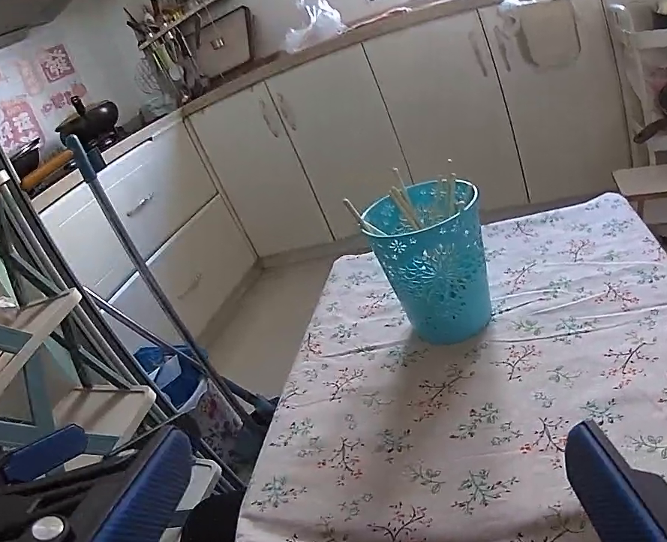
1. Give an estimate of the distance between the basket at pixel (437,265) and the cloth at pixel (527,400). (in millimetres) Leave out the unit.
165
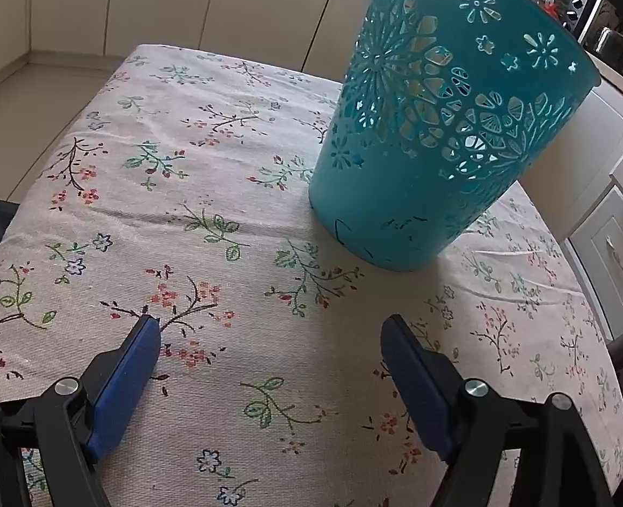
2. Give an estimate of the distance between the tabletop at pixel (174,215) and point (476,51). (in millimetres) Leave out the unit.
158
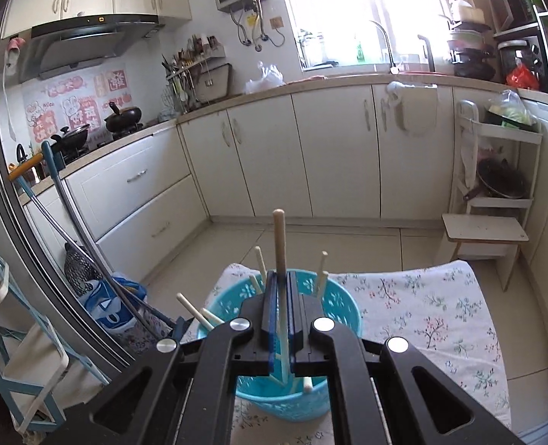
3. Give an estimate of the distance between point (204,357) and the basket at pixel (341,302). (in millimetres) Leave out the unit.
153
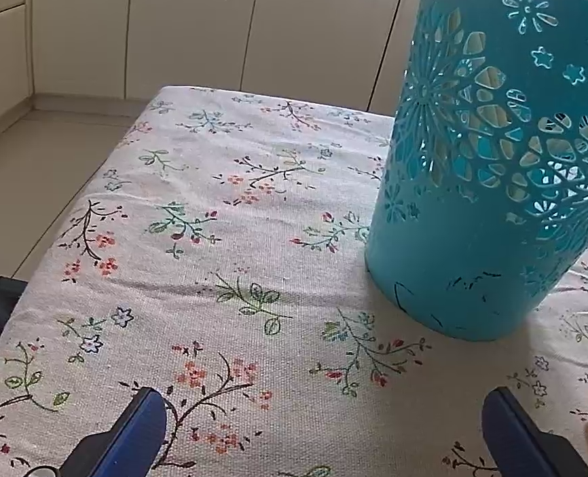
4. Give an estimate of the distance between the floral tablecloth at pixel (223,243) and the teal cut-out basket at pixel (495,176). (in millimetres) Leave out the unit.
132
